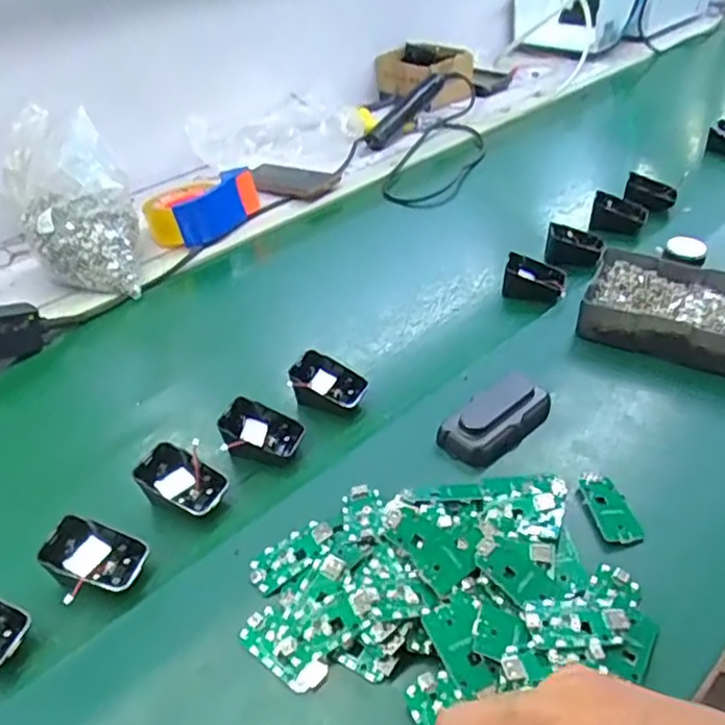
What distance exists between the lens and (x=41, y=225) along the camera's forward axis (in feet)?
2.554

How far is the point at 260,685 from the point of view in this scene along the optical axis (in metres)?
0.417

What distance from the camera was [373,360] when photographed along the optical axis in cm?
70.2

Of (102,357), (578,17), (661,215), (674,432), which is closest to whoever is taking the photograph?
(674,432)

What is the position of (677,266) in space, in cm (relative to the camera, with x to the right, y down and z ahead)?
(33.4, -10.2, 70.5)

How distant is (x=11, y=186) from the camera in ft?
2.821

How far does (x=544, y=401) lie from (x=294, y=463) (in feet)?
0.740

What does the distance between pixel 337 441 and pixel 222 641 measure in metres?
0.207

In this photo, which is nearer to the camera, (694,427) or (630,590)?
(630,590)

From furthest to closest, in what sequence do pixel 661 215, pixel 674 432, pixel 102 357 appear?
1. pixel 661 215
2. pixel 102 357
3. pixel 674 432

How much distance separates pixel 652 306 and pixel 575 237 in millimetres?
150

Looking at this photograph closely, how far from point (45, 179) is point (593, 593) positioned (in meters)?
0.796

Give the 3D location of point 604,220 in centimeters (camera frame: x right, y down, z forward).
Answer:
(31.1, -18.2, 85.3)

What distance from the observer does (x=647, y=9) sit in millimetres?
1496

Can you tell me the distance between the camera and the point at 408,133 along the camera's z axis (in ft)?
3.923

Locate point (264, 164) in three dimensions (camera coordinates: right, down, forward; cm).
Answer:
(-16.1, -32.5, 109.0)

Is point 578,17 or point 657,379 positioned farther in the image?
point 578,17

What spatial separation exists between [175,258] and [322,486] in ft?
1.458

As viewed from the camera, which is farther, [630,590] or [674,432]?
[674,432]

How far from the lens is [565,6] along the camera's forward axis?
1.384 m

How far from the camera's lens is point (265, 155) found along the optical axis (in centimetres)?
110.0

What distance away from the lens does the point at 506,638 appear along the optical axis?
1.363 ft

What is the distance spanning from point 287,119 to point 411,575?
0.938 meters
